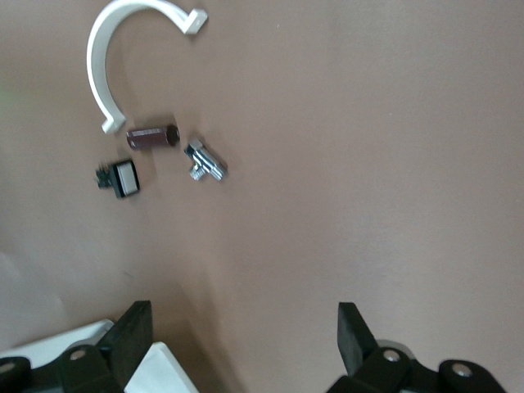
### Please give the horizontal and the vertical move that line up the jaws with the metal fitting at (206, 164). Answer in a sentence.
In the plane perpendicular to the gripper's axis, the tool must move to align with the metal fitting at (206, 164) by 6.3 centimetres to the left and 8.6 centimetres up.

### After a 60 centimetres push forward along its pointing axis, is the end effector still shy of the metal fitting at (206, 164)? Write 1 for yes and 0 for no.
0

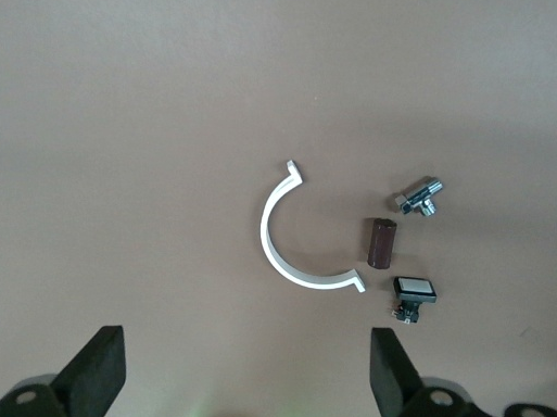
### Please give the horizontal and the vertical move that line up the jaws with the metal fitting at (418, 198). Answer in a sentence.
In the plane perpendicular to the gripper's axis, the tool must move to align with the metal fitting at (418, 198) by 19.0 centimetres to the right and 2.4 centimetres up.

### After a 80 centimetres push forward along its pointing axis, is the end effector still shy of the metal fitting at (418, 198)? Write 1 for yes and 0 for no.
0

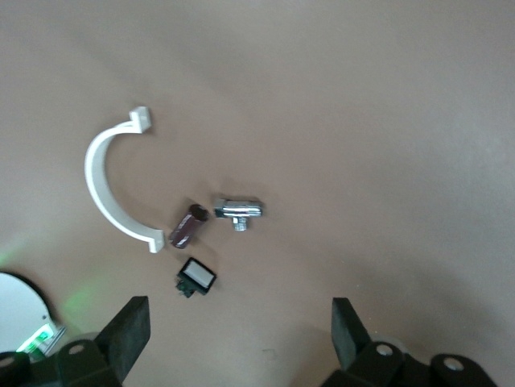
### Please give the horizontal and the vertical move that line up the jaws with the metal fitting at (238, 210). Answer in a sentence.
In the plane perpendicular to the gripper's axis, the tool must move to align with the metal fitting at (238, 210) by 1.6 centimetres to the left and 2.7 centimetres up.

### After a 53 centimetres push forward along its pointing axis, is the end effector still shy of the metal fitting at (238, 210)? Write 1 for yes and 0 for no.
0

